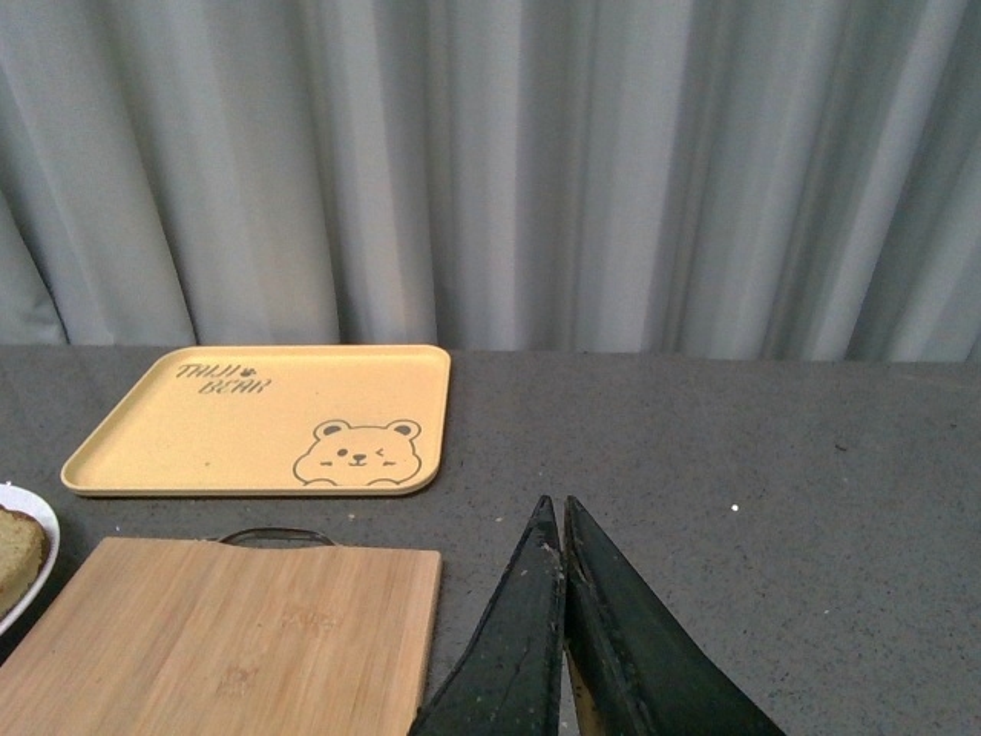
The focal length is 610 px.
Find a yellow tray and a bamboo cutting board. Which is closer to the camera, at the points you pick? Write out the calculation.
Yellow tray: at (339, 420), depth ~ 57.9 cm
Bamboo cutting board: at (172, 637), depth ~ 36.5 cm
Comparison: 36.5 < 57.9
Closer: bamboo cutting board
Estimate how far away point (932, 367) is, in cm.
65.8
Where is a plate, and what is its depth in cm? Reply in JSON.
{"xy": [19, 499], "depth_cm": 44.3}
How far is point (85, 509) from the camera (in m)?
0.483
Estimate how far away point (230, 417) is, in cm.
58.5
